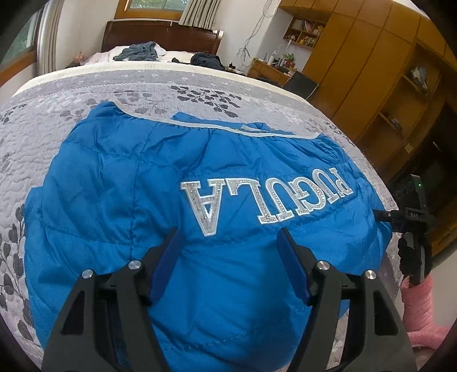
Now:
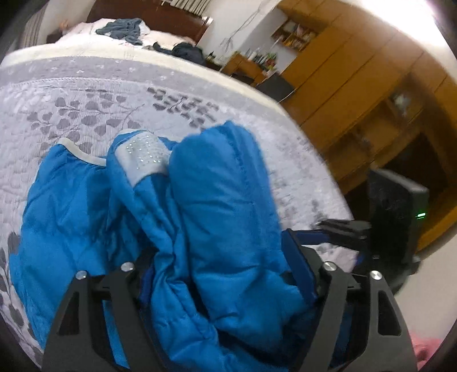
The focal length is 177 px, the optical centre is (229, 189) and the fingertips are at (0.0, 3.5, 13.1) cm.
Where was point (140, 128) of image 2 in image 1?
[167, 113]
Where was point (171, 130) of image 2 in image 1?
[197, 113]
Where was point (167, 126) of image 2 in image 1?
[192, 110]
